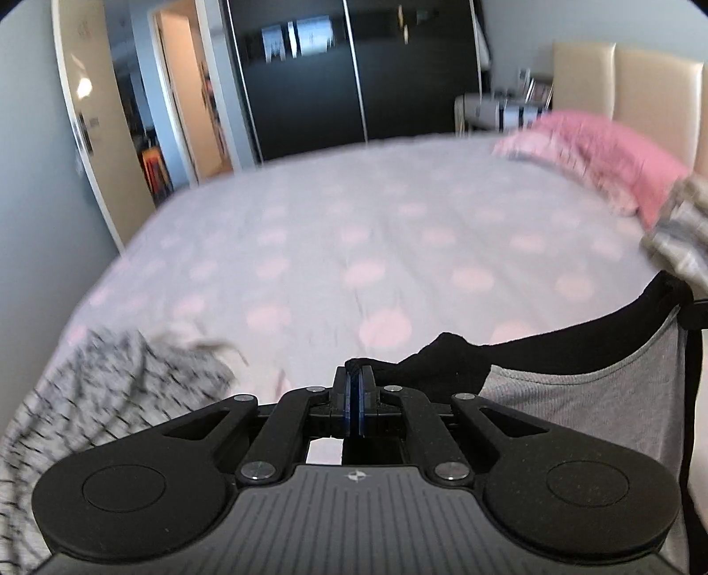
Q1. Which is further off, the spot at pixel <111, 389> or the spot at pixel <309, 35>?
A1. Between the spot at pixel <111, 389> and the spot at pixel <309, 35>, the more distant from the lens is the spot at pixel <309, 35>.

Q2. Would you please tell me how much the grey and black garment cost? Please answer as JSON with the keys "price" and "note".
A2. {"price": null, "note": "The price can't be told from the photo."}

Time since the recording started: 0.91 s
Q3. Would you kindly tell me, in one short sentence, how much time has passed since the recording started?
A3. It has been 0.91 s since the recording started.

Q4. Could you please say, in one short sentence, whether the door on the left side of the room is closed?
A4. No, the door on the left is open.

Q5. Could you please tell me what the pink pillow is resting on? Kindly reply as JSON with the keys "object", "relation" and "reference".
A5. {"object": "pink pillow", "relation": "on", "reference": "bed"}

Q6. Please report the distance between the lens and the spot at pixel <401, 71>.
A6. Seen from the camera, the spot at pixel <401, 71> lies at a depth of 1.80m.

